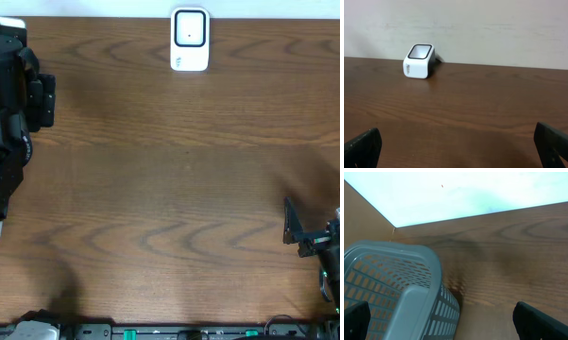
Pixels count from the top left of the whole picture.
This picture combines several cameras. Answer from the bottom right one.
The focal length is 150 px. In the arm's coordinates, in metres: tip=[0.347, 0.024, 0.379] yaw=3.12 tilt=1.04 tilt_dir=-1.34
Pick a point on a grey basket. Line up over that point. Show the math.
Grey basket: pixel (383, 284)
Going straight down, the gripper lands at: (495, 337)
Error right in the image ≈ -0.306 m
Error up in the image ≈ 0.147 m
Image right, in the arm's axes = (cos(yaw), sin(yaw)) = (cos(3.12), sin(3.12)) = (-1.000, 0.022)
Image up, in the arm's axes = (-sin(yaw), cos(yaw)) = (-0.022, -1.000)
Move = error right × image right + error up × image up = -0.306 × (-1.000, 0.022) + 0.147 × (-0.022, -1.000) = (0.303, -0.154) m
Target = tip + move = (0.347, 0.024) + (0.303, -0.154) = (0.650, -0.130) m
Length of the move = √(0.303² + (-0.154)²) = 0.340 m
Lined up before the move (within 0.02 m)? 0.340 ≥ 0.02, so no
